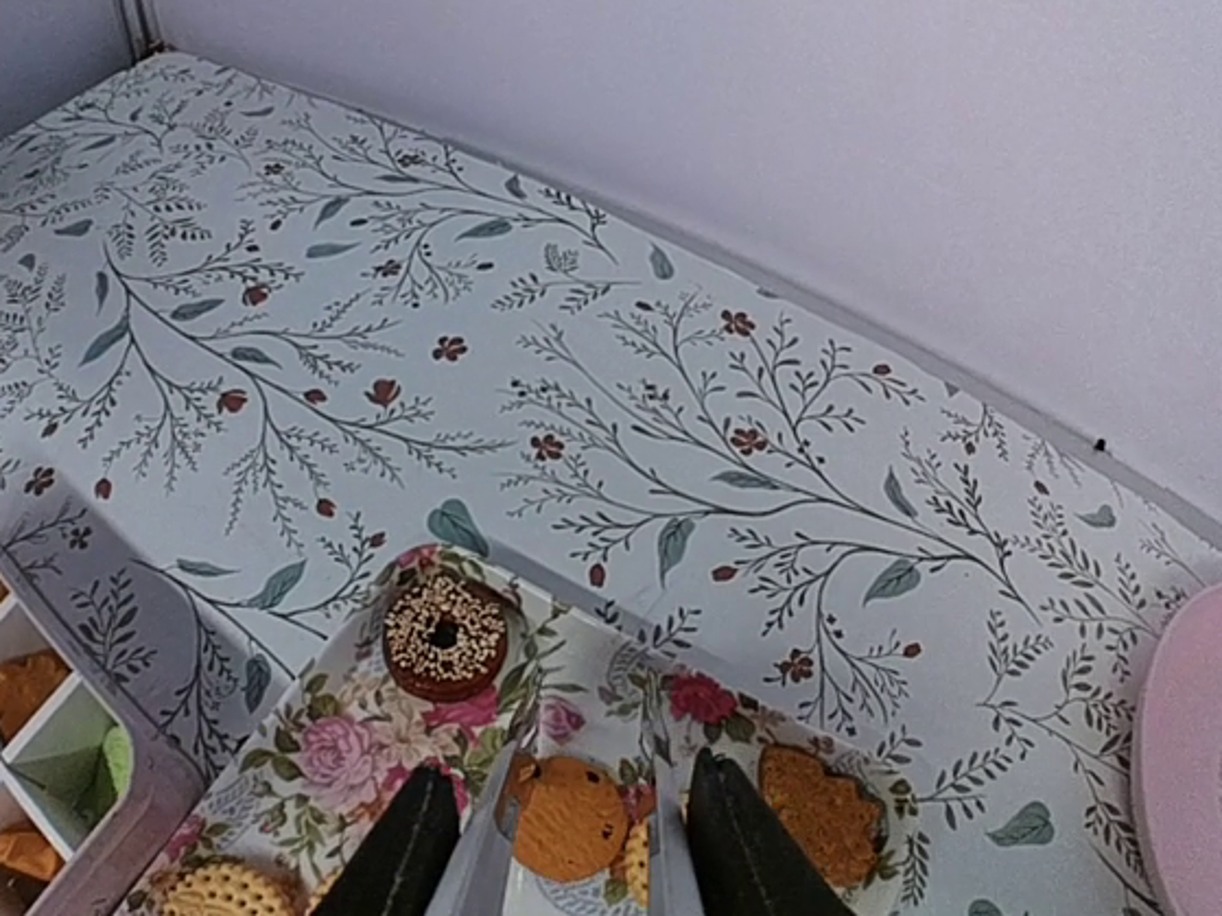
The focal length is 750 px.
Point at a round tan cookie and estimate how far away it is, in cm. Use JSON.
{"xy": [219, 903], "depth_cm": 18.3}
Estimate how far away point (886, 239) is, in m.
0.366
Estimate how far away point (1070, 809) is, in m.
0.218
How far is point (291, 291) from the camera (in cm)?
37.6
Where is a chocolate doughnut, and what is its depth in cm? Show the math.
Pixel: (447, 626)
Edges: (383, 638), (506, 638)
Span in pixels = 506 - 383 = 123 px
Physical span ≈ 4.2 cm
Distance = focal length × physical span / span in pixels = 750 × 4.2 / 123 = 25.6 cm
